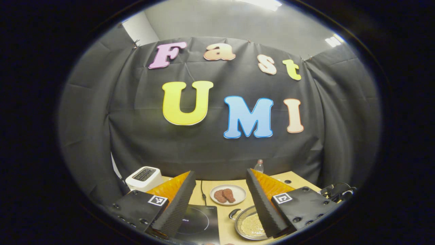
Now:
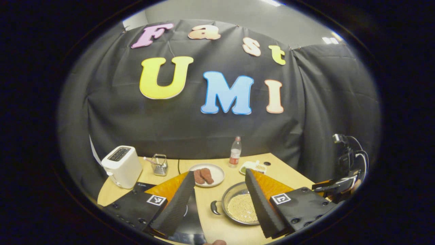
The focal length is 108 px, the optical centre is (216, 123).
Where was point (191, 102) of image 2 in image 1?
[214, 127]
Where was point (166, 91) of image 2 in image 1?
[189, 118]
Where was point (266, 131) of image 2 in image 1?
[288, 150]
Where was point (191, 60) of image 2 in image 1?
[211, 84]
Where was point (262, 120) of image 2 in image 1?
[283, 141]
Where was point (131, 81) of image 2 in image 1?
[153, 105]
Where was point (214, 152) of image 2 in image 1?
[237, 174]
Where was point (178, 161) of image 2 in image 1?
[201, 182]
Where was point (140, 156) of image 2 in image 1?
[164, 177]
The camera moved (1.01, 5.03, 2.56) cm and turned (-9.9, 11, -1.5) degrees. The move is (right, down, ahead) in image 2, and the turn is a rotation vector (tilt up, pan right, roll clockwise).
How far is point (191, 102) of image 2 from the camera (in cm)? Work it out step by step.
In image 1: (214, 127)
Lens distortion: small
With the camera's turn undone = (214, 127) rotated by (9.9, -11, 1.5) degrees = (193, 108)
Shift in y = 108 − 102 = 6 px, too small to triangulate
Depth ≈ 56.2 cm
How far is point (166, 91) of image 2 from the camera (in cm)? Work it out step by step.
In image 1: (189, 118)
Lens distortion: too large to triangulate
Depth ≈ 50.9 cm
